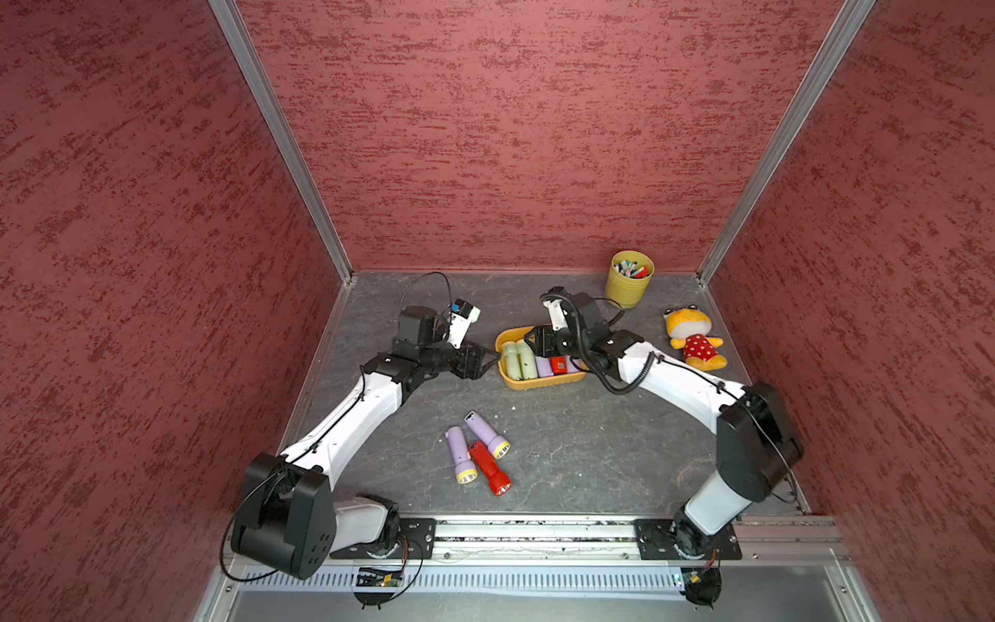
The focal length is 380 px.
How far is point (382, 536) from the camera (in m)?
0.651
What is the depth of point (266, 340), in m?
0.861
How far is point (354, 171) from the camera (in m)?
0.985
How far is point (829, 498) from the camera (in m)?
0.792
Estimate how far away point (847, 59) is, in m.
0.754
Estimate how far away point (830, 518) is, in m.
0.786
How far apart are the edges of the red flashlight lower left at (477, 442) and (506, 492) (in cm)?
12.1
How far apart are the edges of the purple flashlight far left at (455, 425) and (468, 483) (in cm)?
12.8
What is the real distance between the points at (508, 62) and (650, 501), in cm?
97.6
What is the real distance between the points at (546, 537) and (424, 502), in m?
0.266
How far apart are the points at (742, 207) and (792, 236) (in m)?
0.192
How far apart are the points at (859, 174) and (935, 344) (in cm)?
34.2
